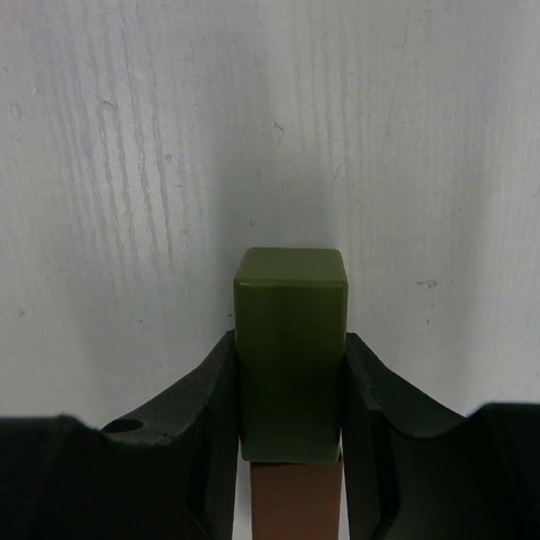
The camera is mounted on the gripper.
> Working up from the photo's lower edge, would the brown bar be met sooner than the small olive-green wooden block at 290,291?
yes
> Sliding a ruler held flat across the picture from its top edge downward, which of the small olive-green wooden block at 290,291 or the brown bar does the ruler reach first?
the small olive-green wooden block
